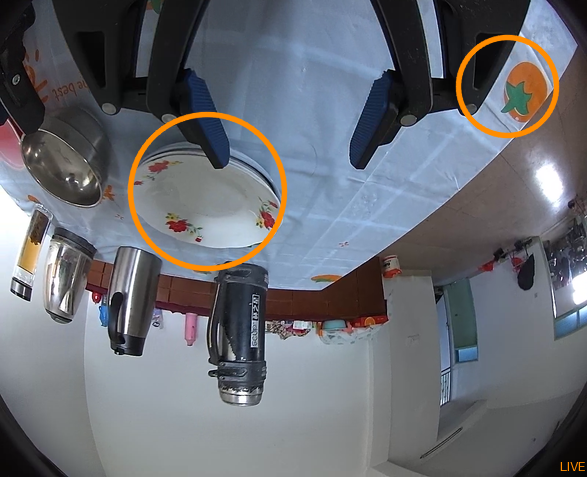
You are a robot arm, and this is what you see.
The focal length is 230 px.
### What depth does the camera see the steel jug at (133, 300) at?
The range from the camera to the steel jug at (133, 300) is 0.40 m.

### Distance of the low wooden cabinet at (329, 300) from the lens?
The picture puts the low wooden cabinet at (329, 300) at a depth of 2.30 m.

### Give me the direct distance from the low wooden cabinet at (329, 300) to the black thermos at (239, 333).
The straight-line distance between the low wooden cabinet at (329, 300) and the black thermos at (239, 333) is 2.03 m.

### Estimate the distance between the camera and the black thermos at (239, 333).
Looking through the camera, the black thermos at (239, 333) is about 0.43 m away.

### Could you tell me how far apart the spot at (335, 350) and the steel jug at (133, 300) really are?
The direct distance between the spot at (335, 350) and the steel jug at (133, 300) works out to 2.64 m.

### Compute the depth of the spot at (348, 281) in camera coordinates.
The spot at (348, 281) has a depth from the camera of 2.47 m.

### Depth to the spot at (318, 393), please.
Seen from the camera, the spot at (318, 393) lies at a depth of 2.11 m.

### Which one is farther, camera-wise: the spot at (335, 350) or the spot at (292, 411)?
Of the spot at (335, 350) and the spot at (292, 411), the camera is farther from the spot at (335, 350).

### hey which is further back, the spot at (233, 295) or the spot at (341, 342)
Between the spot at (233, 295) and the spot at (341, 342), the greater distance from the camera belongs to the spot at (341, 342).

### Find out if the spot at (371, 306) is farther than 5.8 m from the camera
nope

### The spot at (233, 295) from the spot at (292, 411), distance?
The spot at (233, 295) and the spot at (292, 411) are 2.48 m apart.

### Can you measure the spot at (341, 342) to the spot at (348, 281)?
Going straight from the spot at (341, 342) to the spot at (348, 281) covers 0.76 m.

